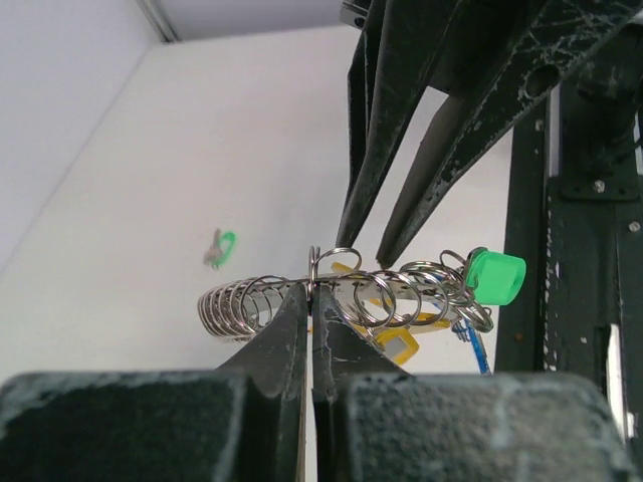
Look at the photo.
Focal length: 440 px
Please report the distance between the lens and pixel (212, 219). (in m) 0.586 m from the camera.
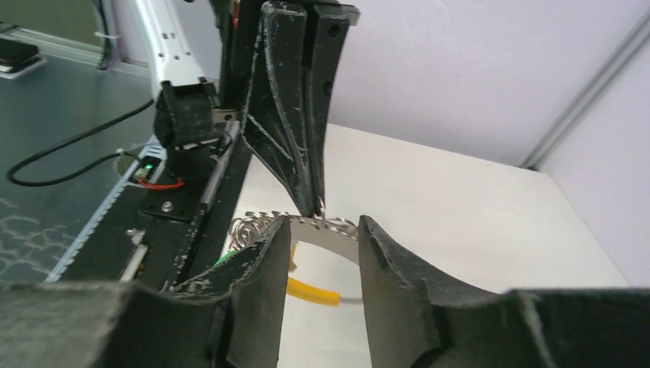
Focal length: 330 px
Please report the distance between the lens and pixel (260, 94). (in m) 0.210 m from the camera.
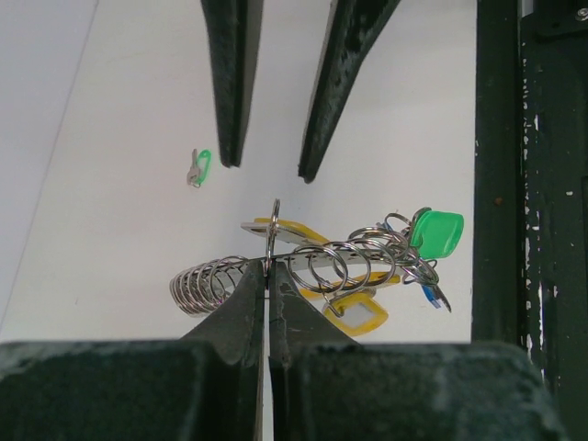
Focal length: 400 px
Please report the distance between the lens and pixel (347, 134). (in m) 0.448 m from the camera.
